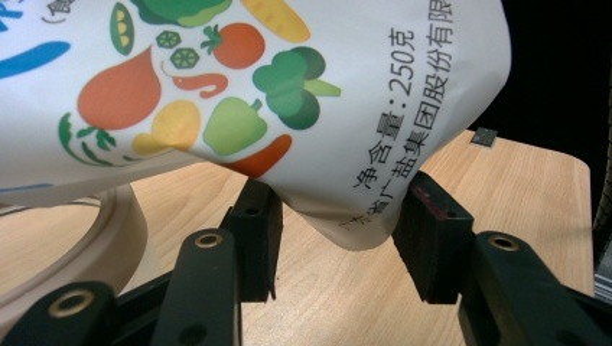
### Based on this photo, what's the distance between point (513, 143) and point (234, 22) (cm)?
The distance of point (513, 143) from point (234, 22) is about 35.9 cm.

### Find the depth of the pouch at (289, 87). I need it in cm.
The z-distance from the camera to the pouch at (289, 87) is 5.8 cm.

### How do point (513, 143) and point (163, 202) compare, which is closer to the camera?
Of point (513, 143) and point (163, 202), the one in front from the camera's view is point (163, 202).

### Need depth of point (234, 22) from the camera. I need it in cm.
From where the picture was taken, point (234, 22) is about 5.6 cm away.

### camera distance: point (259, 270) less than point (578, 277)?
Yes.

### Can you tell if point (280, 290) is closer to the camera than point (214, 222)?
Yes.

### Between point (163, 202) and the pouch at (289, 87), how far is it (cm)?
The 3D distance between the pouch at (289, 87) and point (163, 202) comes to 22.2 cm.

